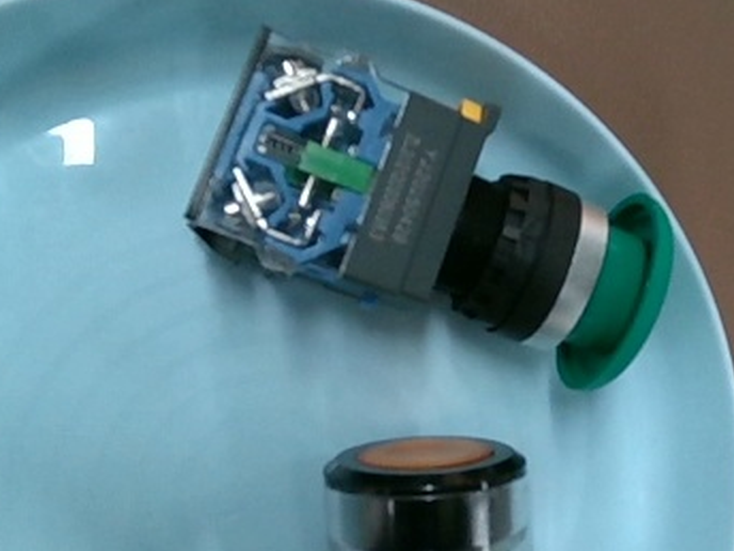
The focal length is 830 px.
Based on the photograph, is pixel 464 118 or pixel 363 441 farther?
pixel 363 441

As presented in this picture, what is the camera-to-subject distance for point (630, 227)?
0.498 feet

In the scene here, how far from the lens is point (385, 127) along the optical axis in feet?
0.454

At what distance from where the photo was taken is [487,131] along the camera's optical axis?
0.140m

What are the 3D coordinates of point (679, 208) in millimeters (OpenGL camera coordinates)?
(68, 15, -174)

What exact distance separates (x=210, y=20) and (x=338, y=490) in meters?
0.083

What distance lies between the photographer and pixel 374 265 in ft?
0.448

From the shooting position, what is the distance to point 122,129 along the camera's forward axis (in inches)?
6.07

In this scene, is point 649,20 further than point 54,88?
Yes

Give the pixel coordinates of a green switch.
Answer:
(417,214)

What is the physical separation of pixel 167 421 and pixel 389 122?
0.068m

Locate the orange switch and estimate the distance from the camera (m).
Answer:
(421, 509), 0.131 m

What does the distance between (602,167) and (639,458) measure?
0.062 meters

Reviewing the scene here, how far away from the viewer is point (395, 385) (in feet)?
0.533

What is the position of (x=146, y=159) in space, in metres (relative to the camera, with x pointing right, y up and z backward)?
(-0.039, 0.021, -0.155)

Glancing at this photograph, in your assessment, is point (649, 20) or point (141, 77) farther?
point (649, 20)

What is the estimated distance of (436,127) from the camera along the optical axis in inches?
5.40

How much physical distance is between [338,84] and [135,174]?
4.3 centimetres

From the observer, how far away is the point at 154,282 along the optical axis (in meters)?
0.156
